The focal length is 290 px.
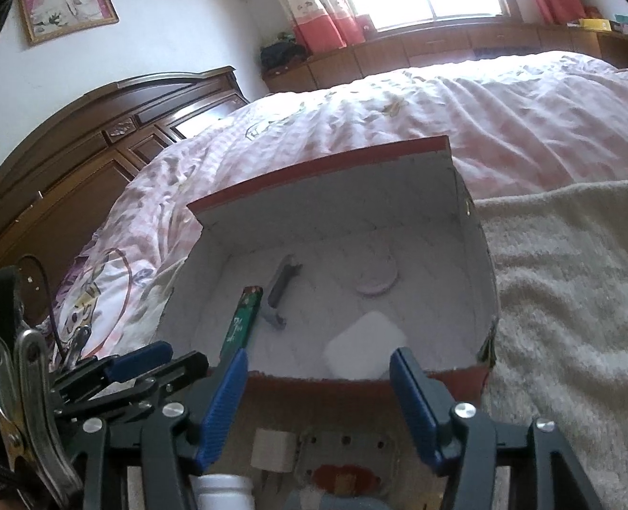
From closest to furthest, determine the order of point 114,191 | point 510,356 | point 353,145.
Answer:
point 510,356 → point 353,145 → point 114,191

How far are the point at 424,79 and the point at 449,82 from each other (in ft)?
1.664

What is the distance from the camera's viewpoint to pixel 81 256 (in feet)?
2.269

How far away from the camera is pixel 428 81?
19.34 inches

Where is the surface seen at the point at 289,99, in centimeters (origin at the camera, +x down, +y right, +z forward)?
(-72.2, -11.5, 120.9)

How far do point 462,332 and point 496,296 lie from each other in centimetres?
5.4

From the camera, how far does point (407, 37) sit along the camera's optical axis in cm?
164.0

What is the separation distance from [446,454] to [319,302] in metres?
0.196

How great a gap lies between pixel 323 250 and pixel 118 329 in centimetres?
37.7

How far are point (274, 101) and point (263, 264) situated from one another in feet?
3.550

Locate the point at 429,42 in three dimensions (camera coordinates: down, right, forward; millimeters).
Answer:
(-1597, 841, 1607)

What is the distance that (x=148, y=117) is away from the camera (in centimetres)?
114.1

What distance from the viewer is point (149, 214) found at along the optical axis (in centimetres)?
58.9

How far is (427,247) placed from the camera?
24.0 cm

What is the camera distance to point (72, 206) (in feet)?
2.420

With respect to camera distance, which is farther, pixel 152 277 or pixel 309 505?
pixel 152 277

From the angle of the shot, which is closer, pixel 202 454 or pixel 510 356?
pixel 202 454

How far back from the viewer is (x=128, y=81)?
3.248ft

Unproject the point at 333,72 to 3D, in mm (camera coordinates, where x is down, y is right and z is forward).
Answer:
(-1461, 149, 1991)

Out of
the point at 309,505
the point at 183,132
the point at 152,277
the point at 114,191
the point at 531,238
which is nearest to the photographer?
the point at 309,505

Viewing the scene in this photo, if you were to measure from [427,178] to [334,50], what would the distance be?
7.616 ft

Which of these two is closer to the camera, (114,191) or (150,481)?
(150,481)

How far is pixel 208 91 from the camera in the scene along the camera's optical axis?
59.96 inches
